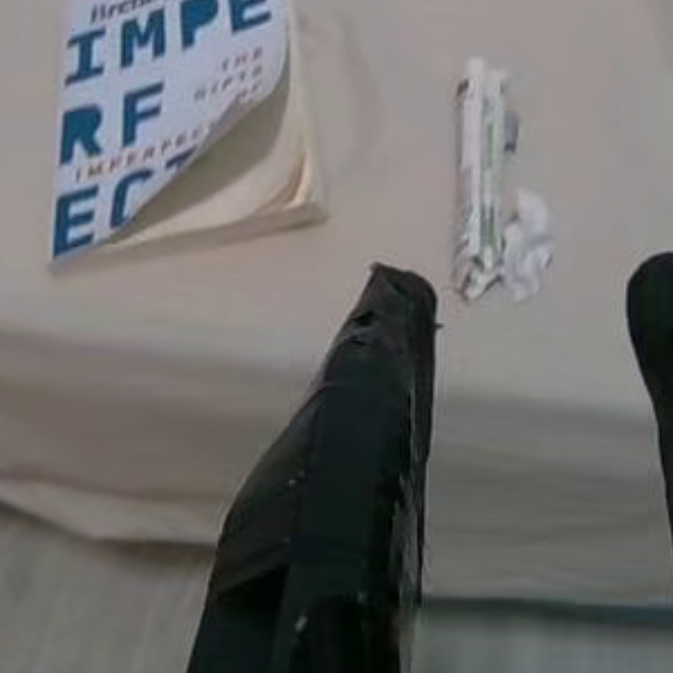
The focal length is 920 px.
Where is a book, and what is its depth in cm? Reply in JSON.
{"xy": [187, 131], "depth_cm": 48.9}
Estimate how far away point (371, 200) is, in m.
0.485
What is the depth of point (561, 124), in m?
0.505
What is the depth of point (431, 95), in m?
0.523
